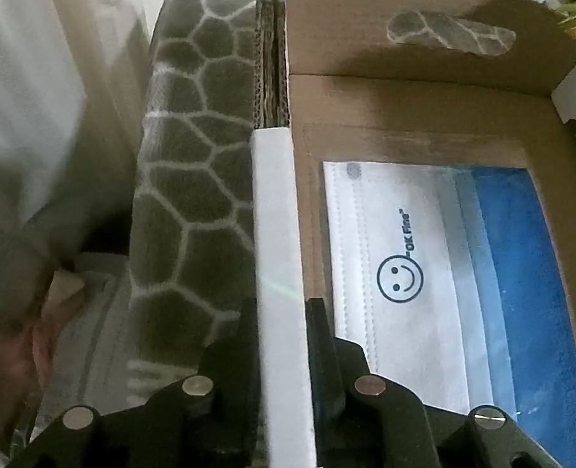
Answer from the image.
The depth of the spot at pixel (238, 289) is 13 cm.
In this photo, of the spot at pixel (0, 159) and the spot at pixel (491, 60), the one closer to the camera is the spot at pixel (491, 60).
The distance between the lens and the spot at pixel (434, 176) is 20 cm.
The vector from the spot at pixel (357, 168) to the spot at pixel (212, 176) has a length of 8 cm.
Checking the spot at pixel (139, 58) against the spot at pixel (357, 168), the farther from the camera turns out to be the spot at pixel (139, 58).
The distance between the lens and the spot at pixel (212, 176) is 15 cm.
